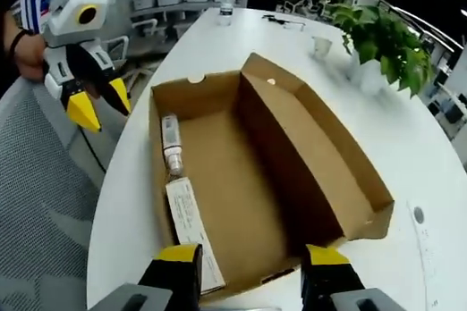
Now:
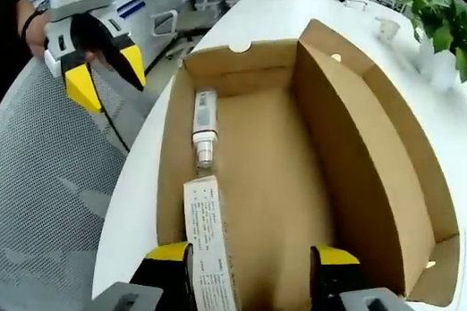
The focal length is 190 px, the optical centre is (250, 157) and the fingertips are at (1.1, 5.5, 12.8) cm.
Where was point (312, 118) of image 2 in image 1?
[254, 131]
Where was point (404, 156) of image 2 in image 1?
[333, 152]
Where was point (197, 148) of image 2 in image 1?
[168, 160]
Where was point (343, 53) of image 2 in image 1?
[277, 77]
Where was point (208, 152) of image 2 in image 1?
[178, 162]
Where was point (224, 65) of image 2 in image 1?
[183, 94]
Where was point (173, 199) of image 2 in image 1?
[161, 194]
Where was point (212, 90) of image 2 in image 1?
[173, 115]
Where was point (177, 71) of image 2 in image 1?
[146, 99]
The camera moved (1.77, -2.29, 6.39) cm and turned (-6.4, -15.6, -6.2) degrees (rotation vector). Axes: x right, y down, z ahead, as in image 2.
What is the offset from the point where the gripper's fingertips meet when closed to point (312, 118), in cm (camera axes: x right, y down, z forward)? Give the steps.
Match in image 1: (254, 131)
Lens distortion: small
Without the rotation = (254, 131) rotated by (6.4, 15.6, 6.2) degrees = (312, 111)
Parallax in y = 111 - 118 = -7 px, too small to triangulate
Estimated depth: about 21.8 cm
Right of the camera: about 7.6 cm
Down from the camera: about -4.8 cm
From the fingertips = (right, down, depth) - fingertips = (7.6, -4.8, 21.8) - (1.1, 5.5, 12.8) = (6.5, -10.3, 9.0) cm
Between the fingers? no
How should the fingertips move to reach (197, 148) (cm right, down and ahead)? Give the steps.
Match in image 1: (168, 160)
Lens distortion: too large to triangulate
Estimated depth: about 20.8 cm
Right of the camera: about -6.0 cm
Down from the camera: about -1.0 cm
From the fingertips = (right, down, depth) - fingertips = (-6.0, -1.0, 20.8) - (1.1, 5.5, 12.8) = (-7.1, -6.5, 8.0) cm
Between the fingers? no
